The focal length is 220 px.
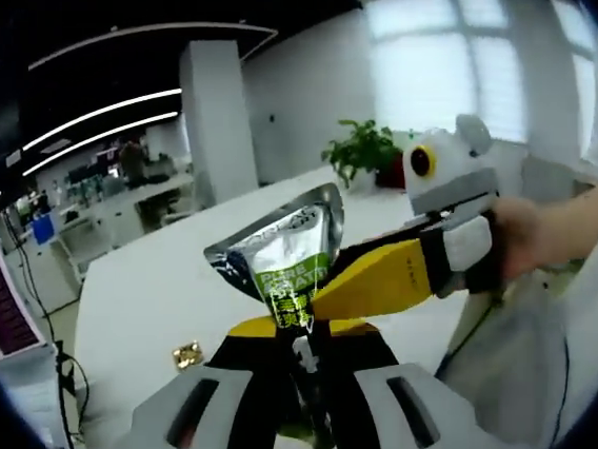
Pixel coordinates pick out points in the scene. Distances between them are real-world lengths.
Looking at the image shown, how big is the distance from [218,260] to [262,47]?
4052 mm

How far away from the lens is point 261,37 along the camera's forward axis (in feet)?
8.636

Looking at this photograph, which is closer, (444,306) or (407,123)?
(444,306)

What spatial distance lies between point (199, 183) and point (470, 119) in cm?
202.0

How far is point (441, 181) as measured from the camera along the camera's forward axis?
0.141 meters

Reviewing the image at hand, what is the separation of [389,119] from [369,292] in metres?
2.560

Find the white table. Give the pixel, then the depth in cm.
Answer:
(151, 297), 52.0 cm

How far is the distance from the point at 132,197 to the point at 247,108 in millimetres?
2644

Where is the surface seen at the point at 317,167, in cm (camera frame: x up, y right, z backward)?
(82.9, 26.6, -315.2)

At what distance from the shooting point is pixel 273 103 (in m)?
3.212

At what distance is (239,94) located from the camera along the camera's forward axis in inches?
105.72

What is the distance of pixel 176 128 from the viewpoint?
193.70 inches

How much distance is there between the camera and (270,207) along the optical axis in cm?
105.6

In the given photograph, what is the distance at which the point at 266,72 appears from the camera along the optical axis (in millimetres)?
3014

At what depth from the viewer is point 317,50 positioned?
89.95 inches

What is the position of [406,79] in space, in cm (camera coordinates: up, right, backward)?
(150.5, 113.8, -178.0)

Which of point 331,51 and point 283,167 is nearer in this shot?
point 331,51

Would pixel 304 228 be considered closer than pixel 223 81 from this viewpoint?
Yes

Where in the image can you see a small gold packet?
(186, 355)
